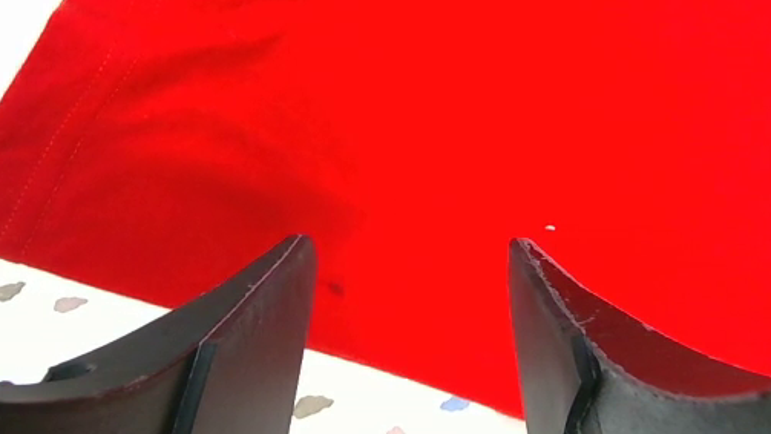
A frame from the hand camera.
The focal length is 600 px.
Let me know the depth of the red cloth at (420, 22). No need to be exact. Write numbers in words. twenty-two centimetres
